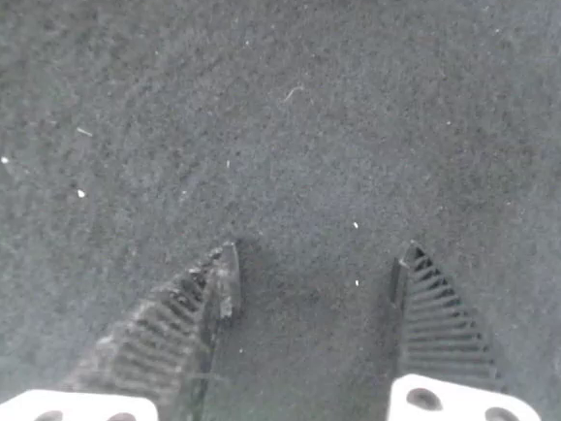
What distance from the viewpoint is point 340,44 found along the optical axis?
4.86 inches

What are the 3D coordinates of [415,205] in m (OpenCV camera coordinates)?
(0.041, -0.002, 0.136)

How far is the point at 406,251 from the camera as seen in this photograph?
0.135 m

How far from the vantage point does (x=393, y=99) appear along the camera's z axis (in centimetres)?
12.9

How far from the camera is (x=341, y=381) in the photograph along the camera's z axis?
0.463ft

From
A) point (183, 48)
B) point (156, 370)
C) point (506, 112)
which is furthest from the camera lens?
point (506, 112)

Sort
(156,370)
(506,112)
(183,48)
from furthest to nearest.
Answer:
(506,112), (183,48), (156,370)

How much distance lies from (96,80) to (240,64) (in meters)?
0.037

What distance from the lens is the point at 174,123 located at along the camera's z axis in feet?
0.380

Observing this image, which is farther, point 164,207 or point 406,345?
point 164,207

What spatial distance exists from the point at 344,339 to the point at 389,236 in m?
0.035

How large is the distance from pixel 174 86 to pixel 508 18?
10.2 cm

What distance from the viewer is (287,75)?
4.77 inches

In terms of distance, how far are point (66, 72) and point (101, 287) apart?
0.183 ft

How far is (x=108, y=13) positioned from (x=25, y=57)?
0.074ft

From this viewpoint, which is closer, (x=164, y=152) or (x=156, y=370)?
(x=156, y=370)

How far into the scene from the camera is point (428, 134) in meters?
0.134

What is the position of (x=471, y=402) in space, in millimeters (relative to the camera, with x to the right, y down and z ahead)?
(32, 32, 75)

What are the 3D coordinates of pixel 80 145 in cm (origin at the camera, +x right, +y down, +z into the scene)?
(-5.1, -1.7, 11.1)

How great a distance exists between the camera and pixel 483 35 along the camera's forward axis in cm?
13.2

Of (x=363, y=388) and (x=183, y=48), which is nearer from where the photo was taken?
(x=183, y=48)

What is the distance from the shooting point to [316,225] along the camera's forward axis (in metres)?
0.130

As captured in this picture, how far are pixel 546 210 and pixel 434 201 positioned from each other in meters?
0.041
